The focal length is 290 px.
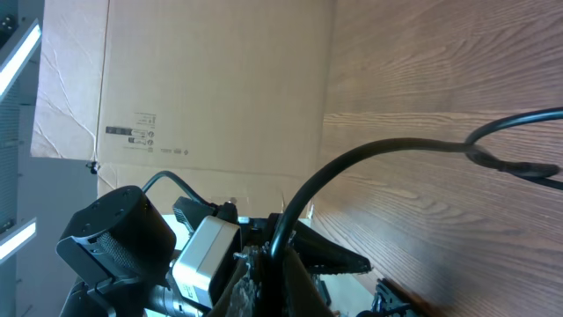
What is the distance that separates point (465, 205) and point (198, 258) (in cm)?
46.1

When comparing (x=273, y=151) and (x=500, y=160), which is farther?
(x=273, y=151)

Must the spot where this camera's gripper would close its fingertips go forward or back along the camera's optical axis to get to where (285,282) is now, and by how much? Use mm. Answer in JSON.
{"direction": "back", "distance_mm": 26}

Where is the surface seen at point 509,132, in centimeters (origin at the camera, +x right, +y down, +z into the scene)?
(33.0, -3.5, 40.4)

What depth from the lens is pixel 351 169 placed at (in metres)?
0.788

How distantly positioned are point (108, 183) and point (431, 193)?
0.841 m

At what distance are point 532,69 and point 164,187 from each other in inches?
34.60

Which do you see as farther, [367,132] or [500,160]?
[367,132]

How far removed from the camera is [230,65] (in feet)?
2.921

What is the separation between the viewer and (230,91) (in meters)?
0.899

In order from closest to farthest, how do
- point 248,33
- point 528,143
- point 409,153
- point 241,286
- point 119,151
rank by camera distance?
point 241,286
point 528,143
point 409,153
point 119,151
point 248,33

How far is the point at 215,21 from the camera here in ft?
2.829

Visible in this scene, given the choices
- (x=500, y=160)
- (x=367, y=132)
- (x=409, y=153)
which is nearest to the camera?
(x=500, y=160)

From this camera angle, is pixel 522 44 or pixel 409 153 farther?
pixel 409 153

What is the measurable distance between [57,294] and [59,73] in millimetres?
3855

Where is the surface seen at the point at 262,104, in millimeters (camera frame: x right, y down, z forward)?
(-54, -171, 930)

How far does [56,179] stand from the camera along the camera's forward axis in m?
3.255

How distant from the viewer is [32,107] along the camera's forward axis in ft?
10.200

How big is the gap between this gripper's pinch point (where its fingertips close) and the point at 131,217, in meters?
0.171

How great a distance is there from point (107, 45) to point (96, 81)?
10.7 centimetres

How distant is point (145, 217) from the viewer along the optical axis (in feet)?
0.755

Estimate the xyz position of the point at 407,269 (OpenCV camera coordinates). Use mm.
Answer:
(258, 224, 569)

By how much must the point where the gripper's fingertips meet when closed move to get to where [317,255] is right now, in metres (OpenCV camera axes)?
(0.031, 0.045, 0.137)

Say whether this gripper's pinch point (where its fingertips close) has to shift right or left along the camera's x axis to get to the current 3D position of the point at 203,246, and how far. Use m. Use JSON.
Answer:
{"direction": "left", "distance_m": 0.043}

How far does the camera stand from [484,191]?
434 mm

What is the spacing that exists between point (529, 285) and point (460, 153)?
0.671 ft

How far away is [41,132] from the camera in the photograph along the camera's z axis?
76.0 cm
